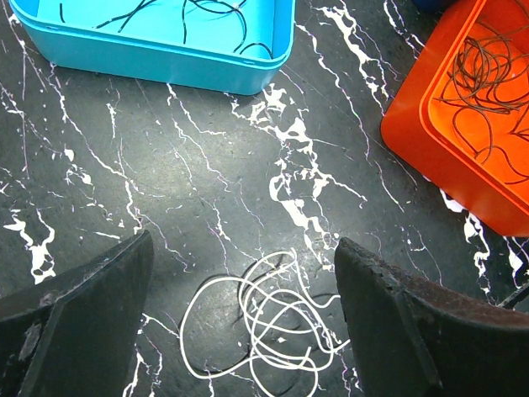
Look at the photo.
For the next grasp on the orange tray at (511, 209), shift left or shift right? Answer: Right.
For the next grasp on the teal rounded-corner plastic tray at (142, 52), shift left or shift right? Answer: Left.
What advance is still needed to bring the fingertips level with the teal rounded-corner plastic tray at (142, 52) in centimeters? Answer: About 15.0 centimetres.
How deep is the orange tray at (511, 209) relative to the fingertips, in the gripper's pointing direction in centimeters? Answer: About 10.7 centimetres.
